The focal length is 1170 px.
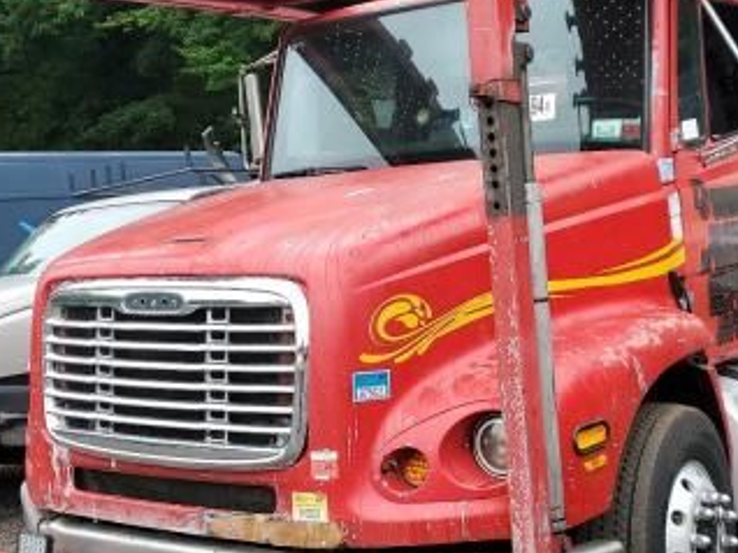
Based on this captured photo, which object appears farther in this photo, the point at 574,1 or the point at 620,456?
the point at 574,1

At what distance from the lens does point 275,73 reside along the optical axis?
541cm

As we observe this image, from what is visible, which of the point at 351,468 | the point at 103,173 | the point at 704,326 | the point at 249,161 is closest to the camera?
the point at 351,468

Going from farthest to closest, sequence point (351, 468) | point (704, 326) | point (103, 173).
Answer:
point (103, 173)
point (704, 326)
point (351, 468)

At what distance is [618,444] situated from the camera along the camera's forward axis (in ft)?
11.9

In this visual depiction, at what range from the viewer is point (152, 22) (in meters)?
19.1

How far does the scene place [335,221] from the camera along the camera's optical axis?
3.73 metres

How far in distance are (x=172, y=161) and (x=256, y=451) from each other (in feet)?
31.8

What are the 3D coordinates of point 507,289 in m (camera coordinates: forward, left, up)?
(3.14, -0.37, -0.03)

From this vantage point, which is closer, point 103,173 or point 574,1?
point 574,1

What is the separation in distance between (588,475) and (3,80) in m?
21.6

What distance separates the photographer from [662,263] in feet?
14.4

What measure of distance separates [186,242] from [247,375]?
562mm

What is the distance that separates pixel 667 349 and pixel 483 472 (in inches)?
36.2

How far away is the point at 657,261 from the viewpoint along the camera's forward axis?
4373 millimetres

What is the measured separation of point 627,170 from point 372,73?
126 cm

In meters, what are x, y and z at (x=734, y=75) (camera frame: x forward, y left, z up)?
(4.89, -1.58, 0.87)

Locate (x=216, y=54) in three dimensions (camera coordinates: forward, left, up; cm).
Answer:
(1902, 242, 357)

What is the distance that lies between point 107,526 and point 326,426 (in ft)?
3.49

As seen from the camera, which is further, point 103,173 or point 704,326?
point 103,173

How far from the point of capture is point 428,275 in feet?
11.9

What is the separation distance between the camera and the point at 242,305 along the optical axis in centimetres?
358

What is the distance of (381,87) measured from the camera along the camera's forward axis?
492cm
